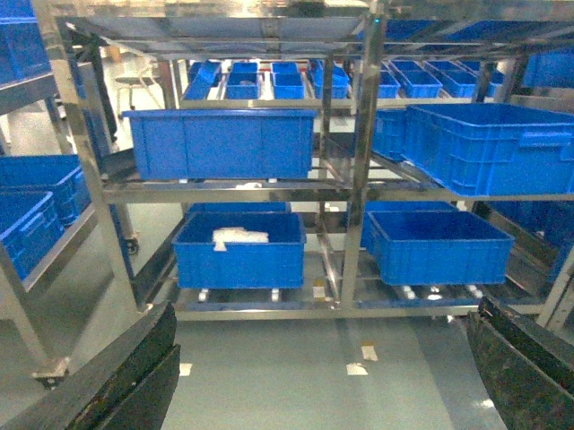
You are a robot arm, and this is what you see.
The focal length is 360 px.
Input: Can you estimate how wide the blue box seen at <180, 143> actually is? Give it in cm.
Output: ~16.8 cm.
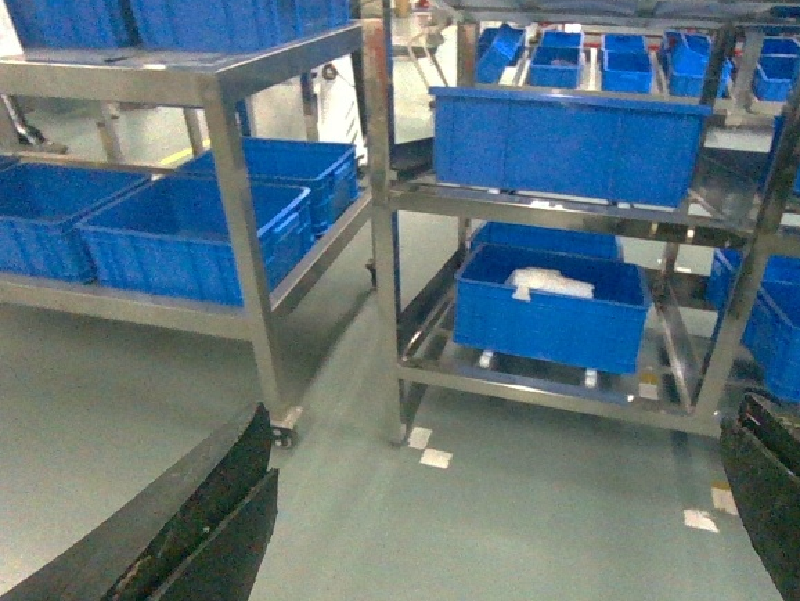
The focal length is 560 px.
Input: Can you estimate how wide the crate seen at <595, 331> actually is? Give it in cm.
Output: ~40.4 cm.
